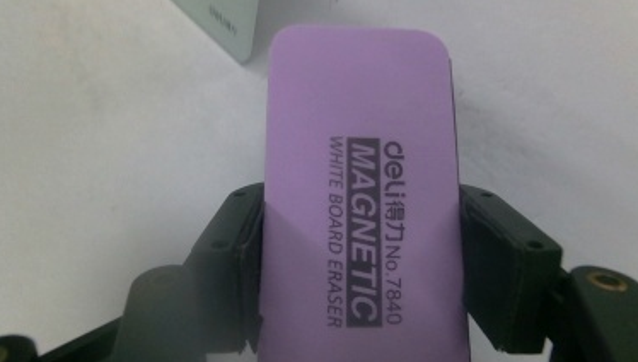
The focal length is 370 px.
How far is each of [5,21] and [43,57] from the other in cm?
3.6

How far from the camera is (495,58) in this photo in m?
0.192

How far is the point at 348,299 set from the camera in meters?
0.084

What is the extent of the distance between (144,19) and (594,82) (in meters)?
0.238

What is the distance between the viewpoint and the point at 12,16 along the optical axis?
204 mm

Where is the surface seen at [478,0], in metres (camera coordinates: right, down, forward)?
(0.090, -0.102, 0.209)

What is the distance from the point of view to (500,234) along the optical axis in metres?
0.073

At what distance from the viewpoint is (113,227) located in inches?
6.26

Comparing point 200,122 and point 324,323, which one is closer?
point 324,323

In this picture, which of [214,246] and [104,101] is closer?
[214,246]

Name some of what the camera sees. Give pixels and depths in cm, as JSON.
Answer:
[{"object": "purple whiteboard eraser", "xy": [360, 221], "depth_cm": 8.7}]

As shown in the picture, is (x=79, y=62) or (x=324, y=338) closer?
(x=324, y=338)

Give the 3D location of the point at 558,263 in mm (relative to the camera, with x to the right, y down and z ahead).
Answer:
(45, 15, 67)

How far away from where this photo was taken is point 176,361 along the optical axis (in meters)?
0.050

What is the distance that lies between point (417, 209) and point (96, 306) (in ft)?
0.443

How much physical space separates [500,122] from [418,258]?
121 millimetres

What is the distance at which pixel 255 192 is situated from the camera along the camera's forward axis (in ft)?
0.314

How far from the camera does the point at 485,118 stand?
0.178 metres
